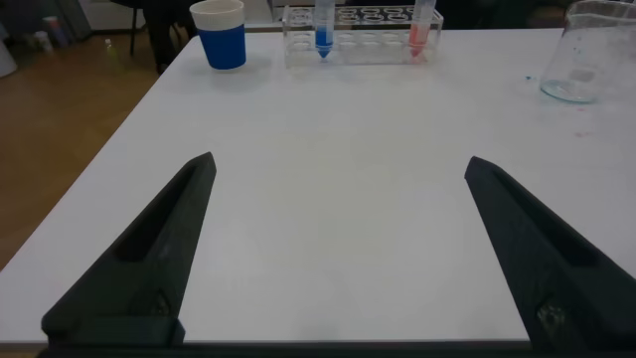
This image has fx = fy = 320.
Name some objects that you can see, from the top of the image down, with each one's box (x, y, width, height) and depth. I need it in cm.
1. blue and white cup: [190, 0, 56, 70], 44.6 cm
2. glass beaker: [541, 0, 95, 103], 36.6 cm
3. tube with blue liquid: [313, 0, 22, 59], 47.2 cm
4. tube with red liquid: [409, 0, 27, 58], 47.7 cm
5. clear test tube rack: [282, 6, 161, 62], 51.7 cm

